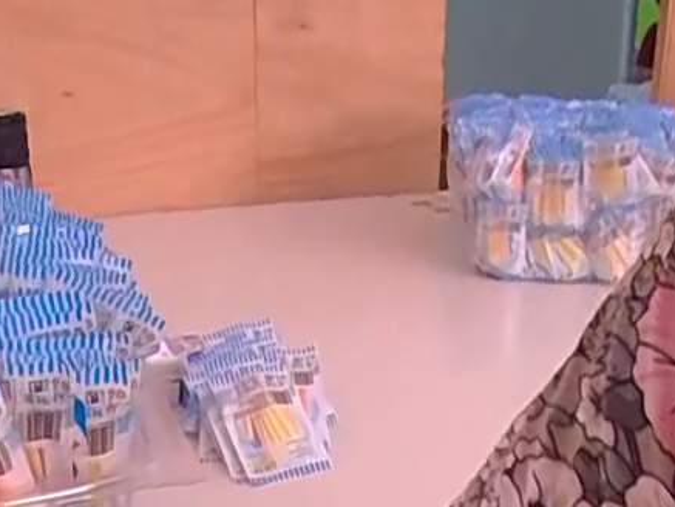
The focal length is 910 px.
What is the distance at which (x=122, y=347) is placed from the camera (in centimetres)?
48.2

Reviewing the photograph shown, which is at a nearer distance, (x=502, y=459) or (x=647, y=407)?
(x=647, y=407)

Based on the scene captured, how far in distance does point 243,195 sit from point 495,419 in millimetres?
651

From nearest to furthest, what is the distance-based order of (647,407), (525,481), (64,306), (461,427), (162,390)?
1. (647,407)
2. (525,481)
3. (64,306)
4. (162,390)
5. (461,427)

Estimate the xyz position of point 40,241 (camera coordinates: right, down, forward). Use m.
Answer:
(-0.174, -0.007, 0.540)

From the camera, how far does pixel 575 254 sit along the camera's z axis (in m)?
1.165

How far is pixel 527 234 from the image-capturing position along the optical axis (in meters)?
1.152

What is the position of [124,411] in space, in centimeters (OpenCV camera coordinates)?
(-10.1, 7.5, 43.6)

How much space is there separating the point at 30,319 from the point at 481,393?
99.9 cm

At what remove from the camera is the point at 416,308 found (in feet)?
4.811

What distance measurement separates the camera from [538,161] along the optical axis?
44.15 inches

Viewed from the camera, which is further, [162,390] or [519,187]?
[519,187]

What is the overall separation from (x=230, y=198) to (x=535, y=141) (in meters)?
0.723

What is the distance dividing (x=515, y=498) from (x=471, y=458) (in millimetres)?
1165

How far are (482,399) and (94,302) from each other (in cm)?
98.1

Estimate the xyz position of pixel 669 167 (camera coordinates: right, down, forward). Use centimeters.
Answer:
(40.4, -10.4, 109.5)

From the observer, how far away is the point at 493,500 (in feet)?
0.934

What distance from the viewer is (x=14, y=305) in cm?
47.0

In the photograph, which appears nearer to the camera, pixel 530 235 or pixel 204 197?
pixel 530 235

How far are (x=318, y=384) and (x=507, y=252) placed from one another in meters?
0.465

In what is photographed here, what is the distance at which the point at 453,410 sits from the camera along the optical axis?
1.406m

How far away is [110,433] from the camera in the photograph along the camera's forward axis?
438 millimetres

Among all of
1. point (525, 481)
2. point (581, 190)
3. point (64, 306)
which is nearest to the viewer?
point (525, 481)
